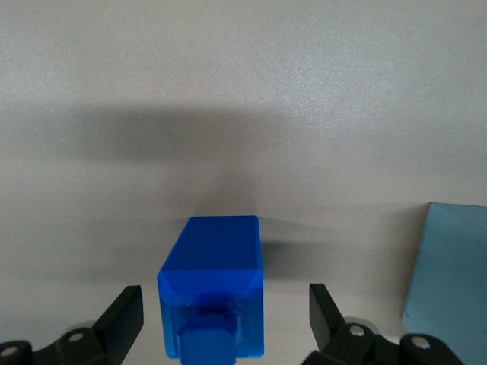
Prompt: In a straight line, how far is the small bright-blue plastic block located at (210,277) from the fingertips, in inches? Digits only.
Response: 1.3

